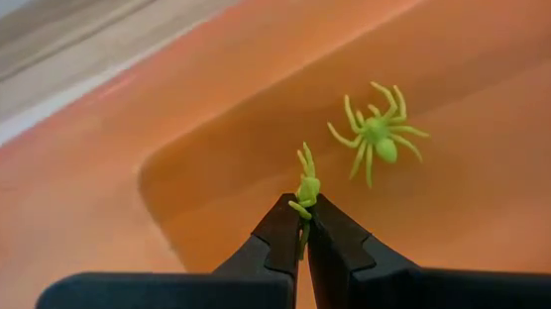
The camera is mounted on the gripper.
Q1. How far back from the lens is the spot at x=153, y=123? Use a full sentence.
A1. The spot at x=153, y=123 appears at a camera distance of 108 millimetres.

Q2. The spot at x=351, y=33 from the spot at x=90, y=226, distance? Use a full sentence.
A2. The distance from the spot at x=351, y=33 to the spot at x=90, y=226 is 114 millimetres.

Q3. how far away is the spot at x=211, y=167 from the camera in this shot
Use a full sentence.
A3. From the lens, the spot at x=211, y=167 is about 111 millimetres away.

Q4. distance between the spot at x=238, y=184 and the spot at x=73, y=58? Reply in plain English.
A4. Straight-line distance, the spot at x=238, y=184 to the spot at x=73, y=58: 68 millimetres.

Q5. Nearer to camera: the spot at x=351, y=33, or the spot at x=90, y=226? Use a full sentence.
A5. Of the spot at x=351, y=33 and the spot at x=90, y=226, the lower depth value goes to the spot at x=351, y=33.

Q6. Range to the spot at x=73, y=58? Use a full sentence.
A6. The depth of the spot at x=73, y=58 is 104 millimetres.

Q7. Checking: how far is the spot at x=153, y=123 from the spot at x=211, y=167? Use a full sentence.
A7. Measured point to point, the spot at x=153, y=123 and the spot at x=211, y=167 are 25 millimetres apart.

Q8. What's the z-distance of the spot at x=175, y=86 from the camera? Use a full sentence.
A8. The distance from the camera to the spot at x=175, y=86 comes out to 104 millimetres.

